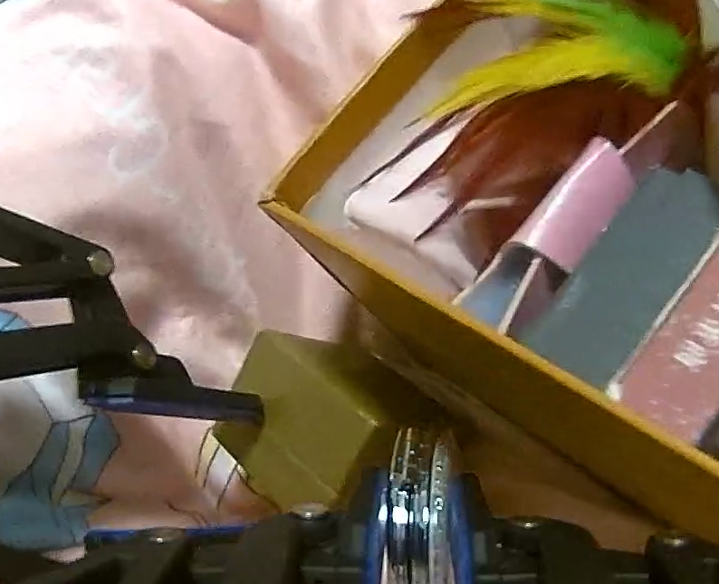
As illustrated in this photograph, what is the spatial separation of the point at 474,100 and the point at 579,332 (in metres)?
0.077

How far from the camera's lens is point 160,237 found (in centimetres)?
23.0

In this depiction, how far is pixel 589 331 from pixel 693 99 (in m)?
0.087

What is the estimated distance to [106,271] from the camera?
18.9 centimetres

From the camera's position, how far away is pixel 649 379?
0.136 meters

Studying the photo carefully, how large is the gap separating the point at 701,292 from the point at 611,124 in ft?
0.234

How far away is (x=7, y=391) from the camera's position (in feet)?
0.686

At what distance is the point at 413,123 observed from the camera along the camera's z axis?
20.2 cm

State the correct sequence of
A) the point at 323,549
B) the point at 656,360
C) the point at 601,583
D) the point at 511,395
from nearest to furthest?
the point at 601,583, the point at 323,549, the point at 656,360, the point at 511,395

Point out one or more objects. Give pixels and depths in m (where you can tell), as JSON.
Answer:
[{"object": "gold box", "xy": [297, 432], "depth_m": 0.208}, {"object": "round compact mirror", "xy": [422, 522]}, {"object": "pink tube", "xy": [576, 201], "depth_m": 0.182}, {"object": "orange box", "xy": [613, 442]}, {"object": "feather toy", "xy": [576, 52], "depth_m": 0.187}]

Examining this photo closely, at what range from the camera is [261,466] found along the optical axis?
216mm

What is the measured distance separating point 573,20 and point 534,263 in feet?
0.270

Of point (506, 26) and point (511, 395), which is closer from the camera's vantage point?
point (511, 395)

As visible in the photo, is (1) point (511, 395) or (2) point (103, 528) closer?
(1) point (511, 395)

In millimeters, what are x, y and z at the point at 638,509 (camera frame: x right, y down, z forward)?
(83, 65, 184)

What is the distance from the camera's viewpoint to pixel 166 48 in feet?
0.752

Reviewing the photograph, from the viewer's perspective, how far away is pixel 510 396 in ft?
0.565

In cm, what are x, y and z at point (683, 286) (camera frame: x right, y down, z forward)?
(7.4, -0.2, 14.3)
